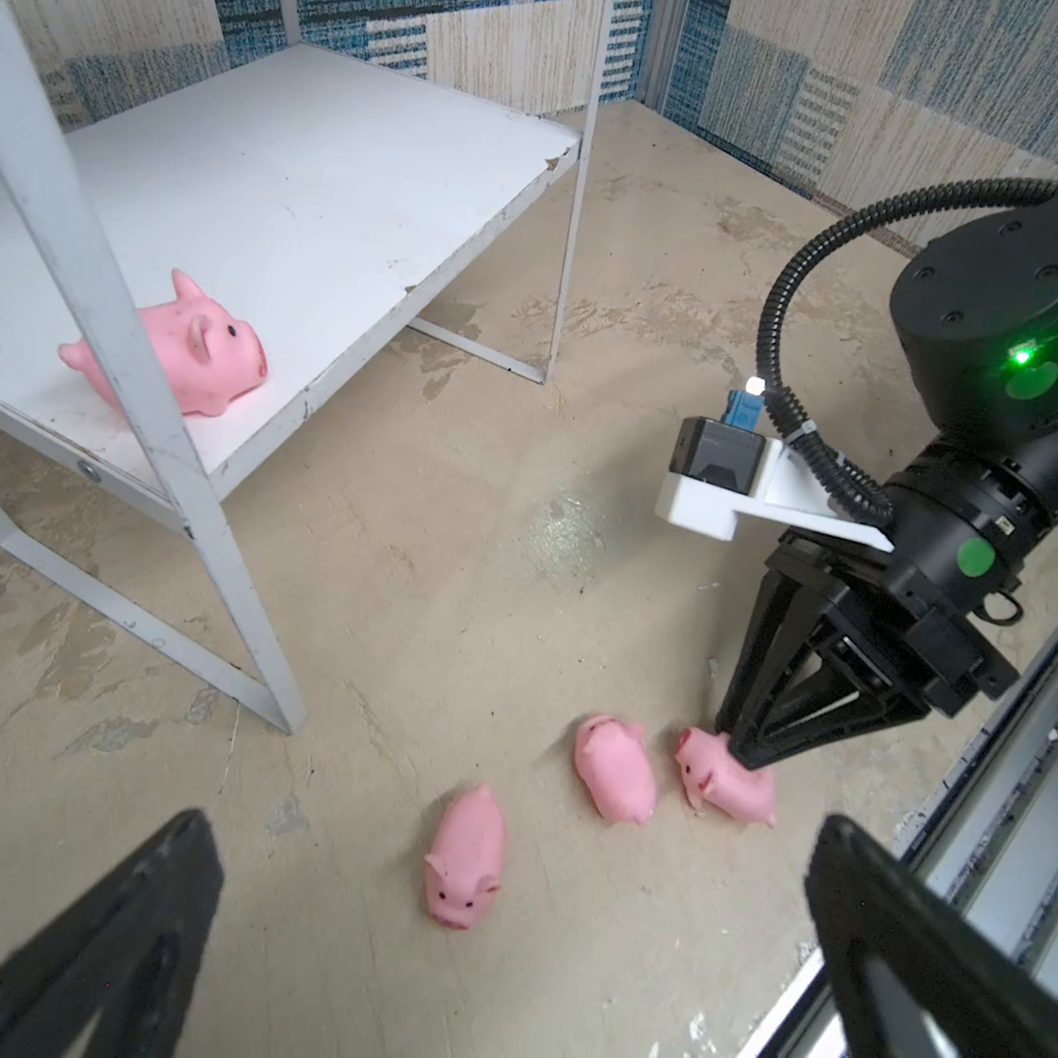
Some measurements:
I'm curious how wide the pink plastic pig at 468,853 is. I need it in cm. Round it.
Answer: Around 3 centimetres, I'd say.
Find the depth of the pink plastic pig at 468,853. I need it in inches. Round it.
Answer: 10 inches, roughly.
